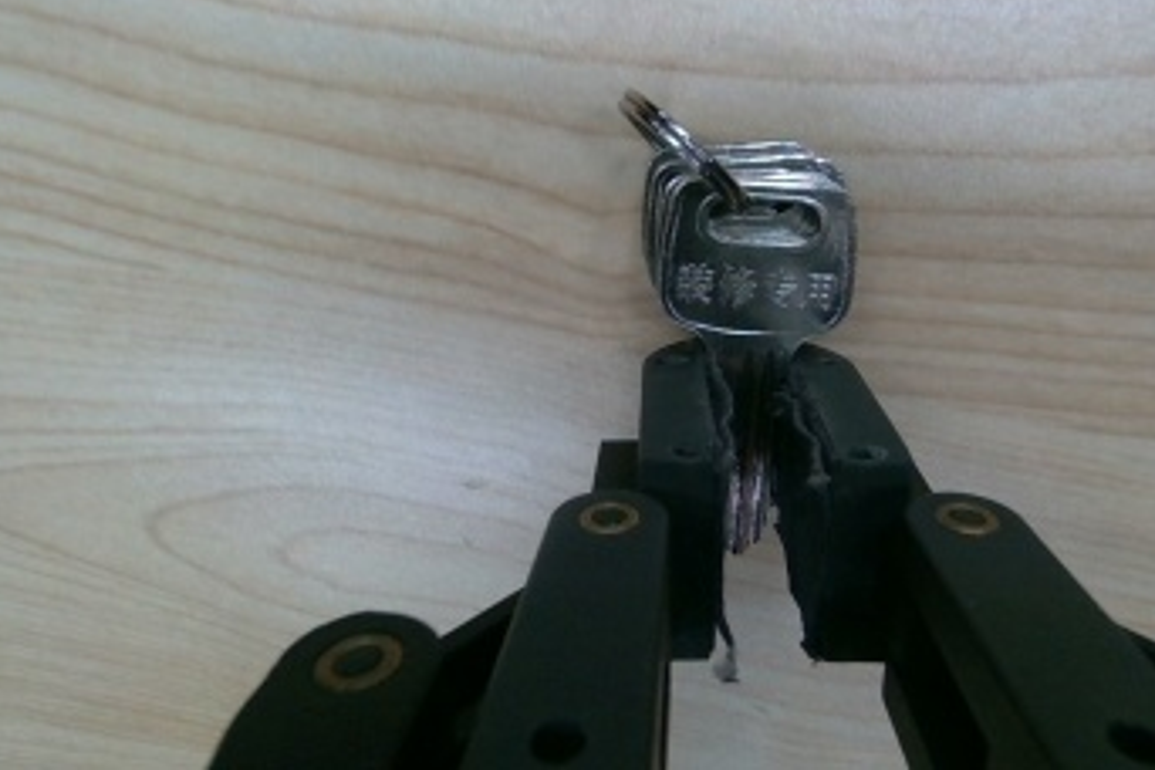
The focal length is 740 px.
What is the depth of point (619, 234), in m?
0.100
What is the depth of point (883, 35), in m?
0.091
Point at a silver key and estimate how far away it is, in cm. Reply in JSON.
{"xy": [748, 254], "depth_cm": 7.9}
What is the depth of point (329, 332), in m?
0.106
